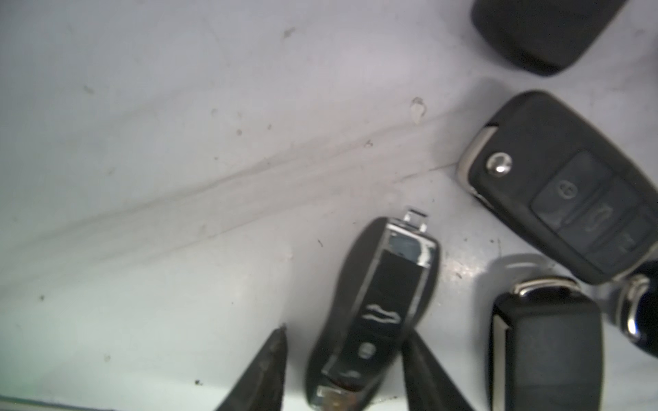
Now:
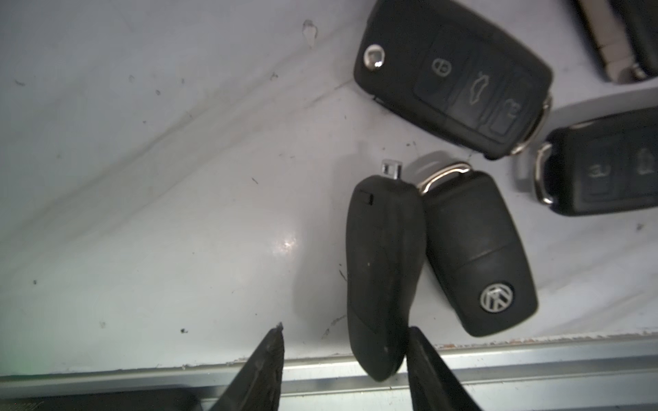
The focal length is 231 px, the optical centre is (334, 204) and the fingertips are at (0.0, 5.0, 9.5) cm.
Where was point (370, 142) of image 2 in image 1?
[453, 231]
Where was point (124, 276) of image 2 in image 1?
[146, 311]
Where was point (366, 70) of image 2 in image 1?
[486, 172]
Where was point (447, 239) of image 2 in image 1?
[529, 352]
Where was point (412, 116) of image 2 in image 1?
[518, 226]
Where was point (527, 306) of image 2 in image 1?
out of view
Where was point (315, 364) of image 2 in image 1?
out of view
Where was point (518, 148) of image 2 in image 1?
[615, 278]
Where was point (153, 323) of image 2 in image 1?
[164, 367]
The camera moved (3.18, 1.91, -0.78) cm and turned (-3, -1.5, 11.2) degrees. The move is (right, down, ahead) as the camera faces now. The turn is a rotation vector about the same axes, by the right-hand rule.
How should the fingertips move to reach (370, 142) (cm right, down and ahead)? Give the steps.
In image 1: (453, 231)
Lens distortion: small
Without the rotation = (453, 231) rotated by (3, 1.5, -11.2) degrees = (462, 195)
Parallax in x = 462 − 370 = 92 px
Pixels from centre = 462 − 334 = 128 px
Depth = (focal length × move right − pixels from centre × move ahead) / parallax = (231 × 3.18 − 128 × (-0.78)) / 92 = (734.58 − (-99.84)) / 92 = 834.42 / 92 = 9.1 cm
Right of the camera = (x − centre x) × depth / focal length = (370 − 334) × 9.1 / 231 = 1.4 cm
Down from the camera = (y − centre y) × depth / focal length = (142 − 204) × 9.1 / 231 = -2.4 cm
From the fingertips = (right, down, depth) − fingertips = (1.4, -2.4, 9.1) − (0.0, 5.0, 9.5) = (1.4, -7.4, -0.4) cm
Between the fingers? no
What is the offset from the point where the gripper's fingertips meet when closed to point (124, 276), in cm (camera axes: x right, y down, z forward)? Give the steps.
In image 1: (146, 311)
Lens distortion: small
Without the rotation = (146, 311) rotated by (3, 1.5, -11.2) degrees = (182, 327)
Parallax in x = 182 − 124 = 58 px
Pixels from centre = 182 − 334 = -152 px
Depth = (focal length × move right − pixels from centre × move ahead) / parallax = (231 × 3.18 − (-152) × (-0.78)) / 58 = (734.58 − 118.56) / 58 = 616.02 / 58 = 10.6 cm
Right of the camera ≈ -9.7 cm
Down from the camera ≈ 3.1 cm
From the fingertips = (right, down, depth) − fingertips = (-9.7, 3.1, 10.6) − (0.0, 5.0, 9.5) = (-9.7, -1.9, 1.1) cm
Between the fingers? no
